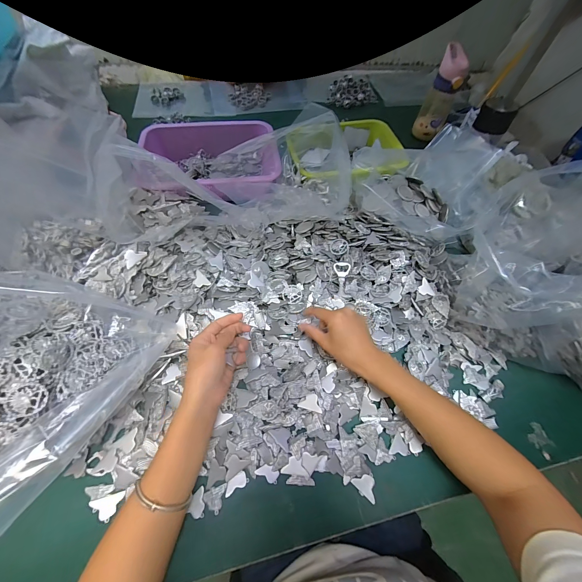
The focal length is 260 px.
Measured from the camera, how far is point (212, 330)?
0.355 meters

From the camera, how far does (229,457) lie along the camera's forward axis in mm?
339

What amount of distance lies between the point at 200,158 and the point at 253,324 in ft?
1.535

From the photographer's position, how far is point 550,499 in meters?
0.257

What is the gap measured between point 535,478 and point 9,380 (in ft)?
1.891

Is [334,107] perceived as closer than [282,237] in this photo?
No

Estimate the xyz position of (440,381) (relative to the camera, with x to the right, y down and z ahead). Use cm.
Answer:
(23.6, 14.2, 40.4)

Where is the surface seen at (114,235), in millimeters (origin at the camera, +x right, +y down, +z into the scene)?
(-311, -99, 462)

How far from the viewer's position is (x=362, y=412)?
0.376 metres

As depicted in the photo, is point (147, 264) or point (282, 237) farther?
point (282, 237)

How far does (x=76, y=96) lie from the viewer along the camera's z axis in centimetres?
65.0

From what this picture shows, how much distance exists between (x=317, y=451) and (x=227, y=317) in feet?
0.722

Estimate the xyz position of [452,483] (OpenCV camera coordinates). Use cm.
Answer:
(21.1, 25.2, 33.4)

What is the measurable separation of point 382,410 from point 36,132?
0.856 m

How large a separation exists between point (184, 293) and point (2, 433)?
0.775ft

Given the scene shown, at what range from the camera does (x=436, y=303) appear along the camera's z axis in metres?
0.455

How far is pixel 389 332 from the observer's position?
0.433m

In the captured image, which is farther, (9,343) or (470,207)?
(470,207)

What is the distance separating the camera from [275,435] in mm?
355

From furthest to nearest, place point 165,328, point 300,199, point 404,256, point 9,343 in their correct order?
point 300,199 → point 404,256 → point 165,328 → point 9,343

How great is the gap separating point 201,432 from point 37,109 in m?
0.749

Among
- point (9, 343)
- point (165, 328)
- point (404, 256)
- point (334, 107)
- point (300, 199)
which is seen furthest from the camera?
point (334, 107)

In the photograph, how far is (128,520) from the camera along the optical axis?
0.831ft
